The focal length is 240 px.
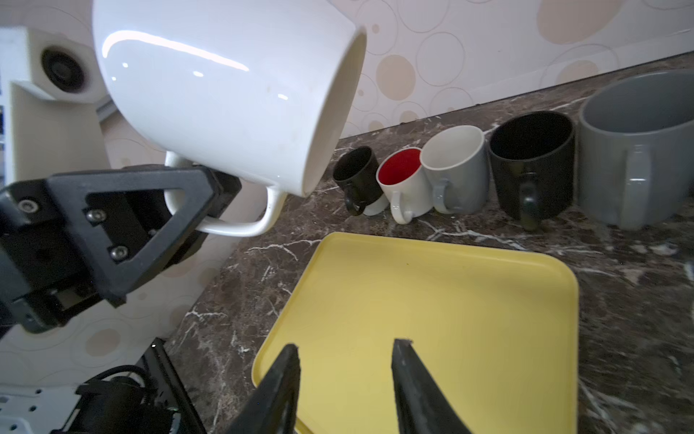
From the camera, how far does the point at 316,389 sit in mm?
321

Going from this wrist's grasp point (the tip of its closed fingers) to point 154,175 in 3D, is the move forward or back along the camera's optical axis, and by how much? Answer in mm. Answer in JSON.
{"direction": "forward", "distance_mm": 31}

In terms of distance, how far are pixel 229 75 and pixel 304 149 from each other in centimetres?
3.5

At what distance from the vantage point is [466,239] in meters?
0.342

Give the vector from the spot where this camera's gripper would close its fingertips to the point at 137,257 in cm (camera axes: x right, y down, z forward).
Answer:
(-11.2, -2.9, 3.6)

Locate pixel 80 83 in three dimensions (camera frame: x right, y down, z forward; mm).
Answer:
(-163, -75, 148)

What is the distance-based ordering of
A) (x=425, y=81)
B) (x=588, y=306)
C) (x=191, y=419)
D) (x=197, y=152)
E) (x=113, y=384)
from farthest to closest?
1. (x=425, y=81)
2. (x=191, y=419)
3. (x=113, y=384)
4. (x=588, y=306)
5. (x=197, y=152)

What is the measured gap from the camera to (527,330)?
0.793 feet

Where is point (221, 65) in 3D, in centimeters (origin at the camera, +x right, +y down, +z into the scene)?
(-4.4, -5.0, 8.6)

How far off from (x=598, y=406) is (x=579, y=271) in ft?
0.372

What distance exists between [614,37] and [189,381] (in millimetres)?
932

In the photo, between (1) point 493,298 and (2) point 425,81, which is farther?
(2) point 425,81

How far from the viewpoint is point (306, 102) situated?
0.291 ft

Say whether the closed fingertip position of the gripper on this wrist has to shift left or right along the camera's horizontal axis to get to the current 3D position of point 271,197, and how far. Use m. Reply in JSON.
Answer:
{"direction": "left", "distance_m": 0.040}

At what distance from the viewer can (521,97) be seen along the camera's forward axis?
0.463 metres

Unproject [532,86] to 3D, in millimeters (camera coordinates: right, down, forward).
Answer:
(371, -238, 482)

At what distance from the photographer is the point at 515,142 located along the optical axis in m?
0.310

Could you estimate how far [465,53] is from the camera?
0.501 meters

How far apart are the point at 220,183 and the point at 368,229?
34.4 cm

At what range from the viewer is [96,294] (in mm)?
138

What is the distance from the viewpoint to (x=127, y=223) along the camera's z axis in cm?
13.9

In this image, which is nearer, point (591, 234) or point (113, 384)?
point (591, 234)

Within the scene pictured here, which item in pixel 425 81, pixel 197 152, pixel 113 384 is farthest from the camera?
pixel 425 81

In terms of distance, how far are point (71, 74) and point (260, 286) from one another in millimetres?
453

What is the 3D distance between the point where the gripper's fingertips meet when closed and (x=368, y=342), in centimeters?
25.4

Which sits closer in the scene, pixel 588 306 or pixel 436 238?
pixel 588 306

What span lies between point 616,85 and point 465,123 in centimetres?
28.2
